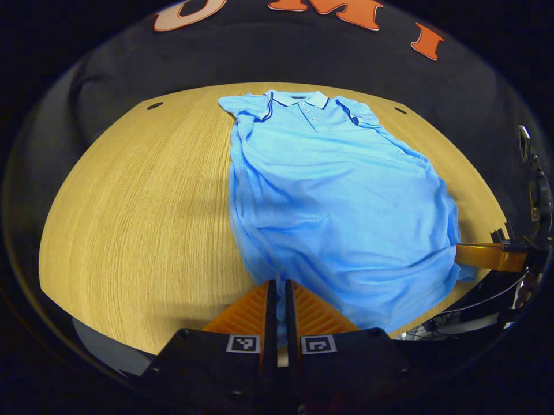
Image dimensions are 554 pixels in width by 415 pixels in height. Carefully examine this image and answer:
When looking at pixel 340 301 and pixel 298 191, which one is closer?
pixel 340 301

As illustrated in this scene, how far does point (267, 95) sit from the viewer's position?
0.373 m

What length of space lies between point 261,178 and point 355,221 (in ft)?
0.389

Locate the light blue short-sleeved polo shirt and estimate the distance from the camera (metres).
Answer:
(333, 196), 0.201 metres

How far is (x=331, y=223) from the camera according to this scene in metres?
0.178

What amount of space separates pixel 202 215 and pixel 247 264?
0.252 feet

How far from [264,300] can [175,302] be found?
0.090m

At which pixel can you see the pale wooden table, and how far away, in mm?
(142, 219), 175 mm

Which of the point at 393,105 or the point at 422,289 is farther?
the point at 393,105

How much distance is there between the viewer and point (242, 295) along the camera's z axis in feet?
0.456

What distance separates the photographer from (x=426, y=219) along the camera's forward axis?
7.10 inches

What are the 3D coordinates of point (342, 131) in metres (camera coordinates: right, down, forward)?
(0.120, -0.161, 0.300)

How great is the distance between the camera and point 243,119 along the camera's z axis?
28.0 centimetres

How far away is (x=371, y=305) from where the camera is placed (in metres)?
0.125

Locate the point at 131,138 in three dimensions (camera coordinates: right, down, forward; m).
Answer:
(-0.323, -0.177, 0.288)

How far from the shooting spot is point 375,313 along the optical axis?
0.398 ft

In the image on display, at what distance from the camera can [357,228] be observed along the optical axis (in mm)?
175

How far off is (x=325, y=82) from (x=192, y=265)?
73.9cm

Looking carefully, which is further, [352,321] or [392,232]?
[392,232]
